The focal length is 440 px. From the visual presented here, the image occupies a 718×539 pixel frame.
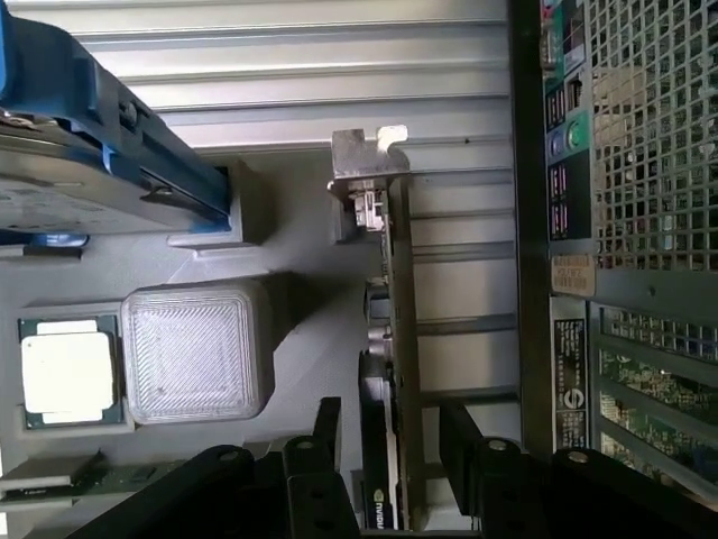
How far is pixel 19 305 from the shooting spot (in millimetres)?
223

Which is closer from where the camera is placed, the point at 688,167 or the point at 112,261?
the point at 688,167

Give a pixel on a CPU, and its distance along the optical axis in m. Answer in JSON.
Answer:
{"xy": [67, 371], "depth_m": 0.209}

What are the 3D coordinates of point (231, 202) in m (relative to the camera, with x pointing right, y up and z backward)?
(-0.054, 0.031, -0.189)

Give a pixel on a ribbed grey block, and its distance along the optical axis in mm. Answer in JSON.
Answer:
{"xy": [196, 348], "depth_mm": 89}

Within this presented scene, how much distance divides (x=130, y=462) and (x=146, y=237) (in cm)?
11.6

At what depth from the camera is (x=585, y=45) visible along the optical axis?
0.181 meters

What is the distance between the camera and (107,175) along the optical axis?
0.364 feet

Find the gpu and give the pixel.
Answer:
(403, 303)

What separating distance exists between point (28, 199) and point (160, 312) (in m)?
0.080

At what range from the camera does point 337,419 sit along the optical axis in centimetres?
12.6

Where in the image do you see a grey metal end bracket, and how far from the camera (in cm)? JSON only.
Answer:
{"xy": [366, 170], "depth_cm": 11.0}

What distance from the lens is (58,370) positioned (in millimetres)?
209

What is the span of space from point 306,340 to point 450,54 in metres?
0.169

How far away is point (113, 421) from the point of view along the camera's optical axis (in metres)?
0.214

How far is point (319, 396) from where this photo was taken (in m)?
0.228

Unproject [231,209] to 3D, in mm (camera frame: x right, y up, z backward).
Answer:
(-54, 28, -189)

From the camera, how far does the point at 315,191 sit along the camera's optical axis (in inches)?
9.01

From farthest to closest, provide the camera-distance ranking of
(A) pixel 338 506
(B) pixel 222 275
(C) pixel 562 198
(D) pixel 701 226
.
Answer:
(B) pixel 222 275 → (C) pixel 562 198 → (D) pixel 701 226 → (A) pixel 338 506

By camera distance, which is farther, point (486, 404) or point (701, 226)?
point (486, 404)

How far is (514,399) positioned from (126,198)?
20.8 centimetres
